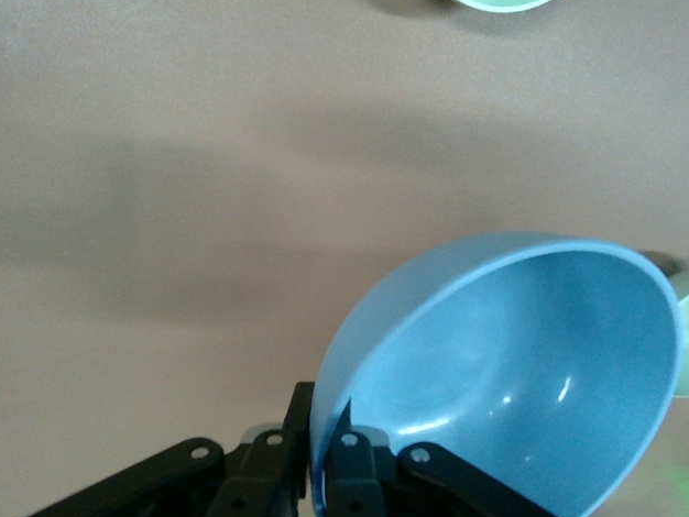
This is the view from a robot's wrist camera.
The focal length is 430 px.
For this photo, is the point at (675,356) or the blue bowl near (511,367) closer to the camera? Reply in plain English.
The point at (675,356), I think.
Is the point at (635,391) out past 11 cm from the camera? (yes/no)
yes
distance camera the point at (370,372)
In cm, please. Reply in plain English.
18.1 cm from the camera.
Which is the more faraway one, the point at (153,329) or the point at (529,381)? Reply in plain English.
The point at (153,329), it's more distant.
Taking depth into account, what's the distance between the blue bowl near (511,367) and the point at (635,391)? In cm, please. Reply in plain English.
approx 4.7 cm
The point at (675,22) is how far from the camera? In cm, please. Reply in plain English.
Somewhere near 31.6 cm.
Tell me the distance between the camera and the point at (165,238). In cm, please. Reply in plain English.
Roughly 31.4 cm.
